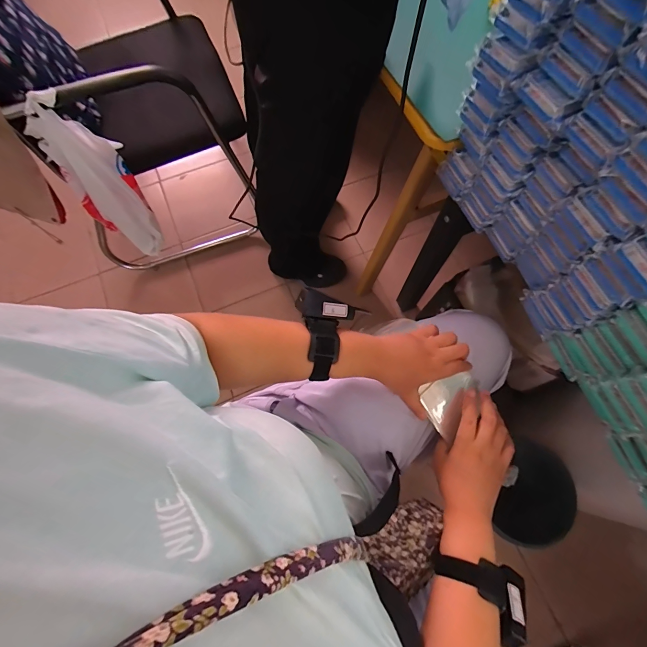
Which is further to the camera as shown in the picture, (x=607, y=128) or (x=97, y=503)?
(x=607, y=128)

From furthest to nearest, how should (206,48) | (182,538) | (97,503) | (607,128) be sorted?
1. (206,48)
2. (607,128)
3. (182,538)
4. (97,503)

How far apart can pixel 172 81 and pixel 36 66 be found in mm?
417

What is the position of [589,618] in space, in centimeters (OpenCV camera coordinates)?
(73.0, 81.1, 92.6)

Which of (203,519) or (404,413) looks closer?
(203,519)

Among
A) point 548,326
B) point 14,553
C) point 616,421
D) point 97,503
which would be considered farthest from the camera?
point 548,326

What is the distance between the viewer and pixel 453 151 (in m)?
0.492

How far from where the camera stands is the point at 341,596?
20.8 centimetres

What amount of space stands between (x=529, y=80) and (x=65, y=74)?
1.519 meters

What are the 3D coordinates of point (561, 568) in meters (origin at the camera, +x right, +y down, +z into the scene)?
(0.676, 0.697, 0.958)

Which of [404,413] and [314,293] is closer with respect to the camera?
[314,293]

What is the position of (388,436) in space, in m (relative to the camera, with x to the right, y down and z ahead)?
(0.087, 0.153, 0.455)

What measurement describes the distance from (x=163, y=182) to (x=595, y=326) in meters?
2.109

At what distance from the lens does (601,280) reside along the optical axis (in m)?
0.347

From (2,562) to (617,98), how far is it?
477 mm

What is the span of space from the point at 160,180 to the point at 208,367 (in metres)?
1.977

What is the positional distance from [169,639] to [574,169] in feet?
1.615

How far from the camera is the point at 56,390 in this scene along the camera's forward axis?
0.140 metres

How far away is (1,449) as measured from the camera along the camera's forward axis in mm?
114

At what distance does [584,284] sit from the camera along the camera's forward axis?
14.30 inches

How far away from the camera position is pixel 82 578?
11.6 centimetres

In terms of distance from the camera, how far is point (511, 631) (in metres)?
0.356

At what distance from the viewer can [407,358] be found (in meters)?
0.429
